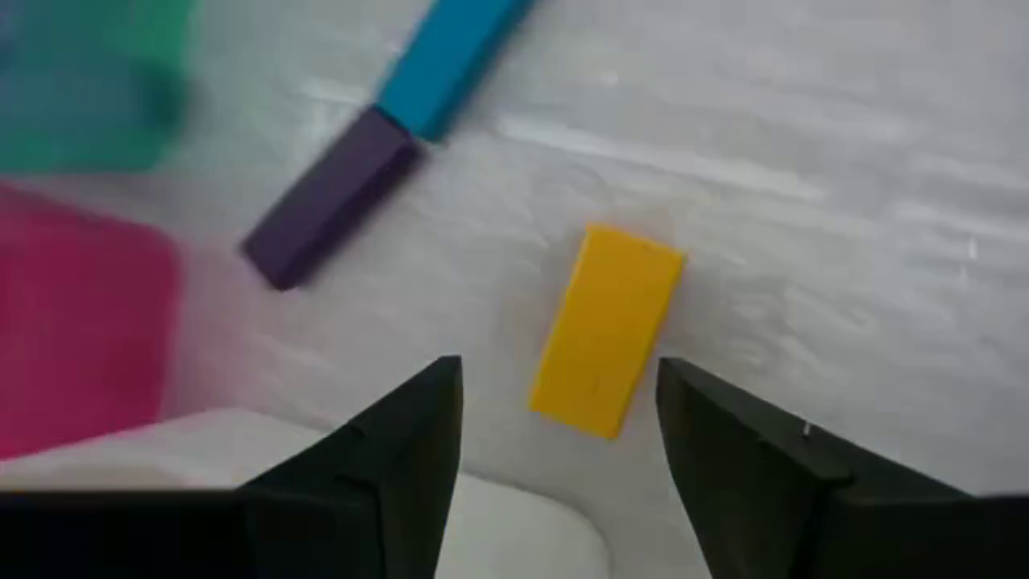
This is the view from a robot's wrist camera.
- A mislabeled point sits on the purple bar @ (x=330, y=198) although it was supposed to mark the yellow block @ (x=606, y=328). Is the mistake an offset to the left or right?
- left
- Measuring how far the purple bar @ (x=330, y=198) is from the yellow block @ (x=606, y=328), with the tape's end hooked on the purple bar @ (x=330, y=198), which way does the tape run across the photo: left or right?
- right
